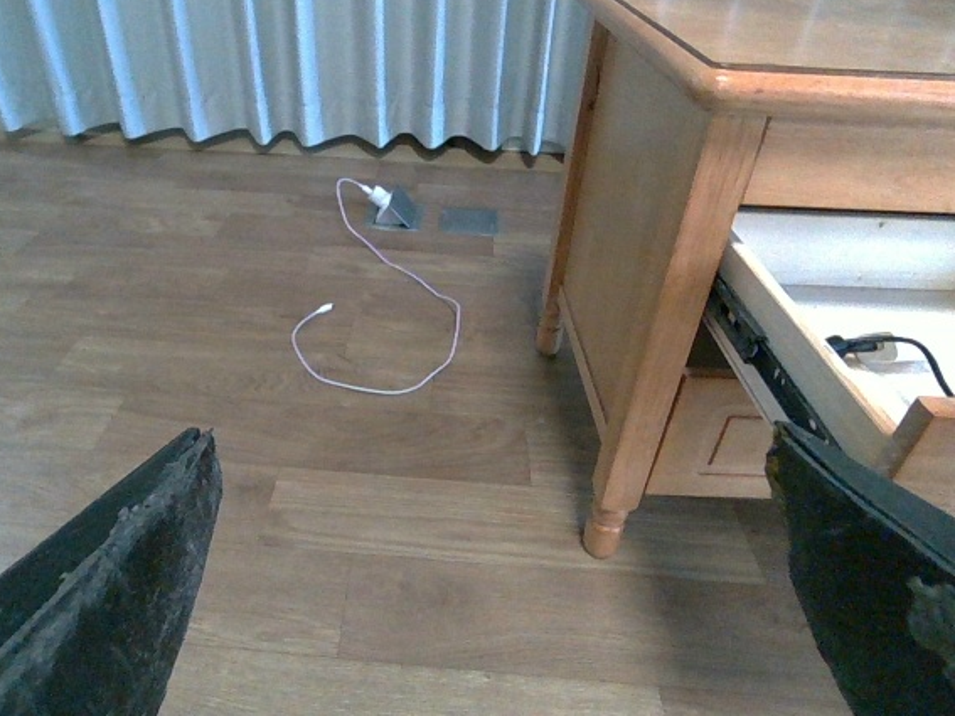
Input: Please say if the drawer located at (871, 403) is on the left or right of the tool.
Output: right
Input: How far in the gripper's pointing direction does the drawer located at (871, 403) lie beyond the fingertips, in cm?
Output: about 19.9 cm
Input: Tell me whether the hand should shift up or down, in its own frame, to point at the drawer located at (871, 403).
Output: down
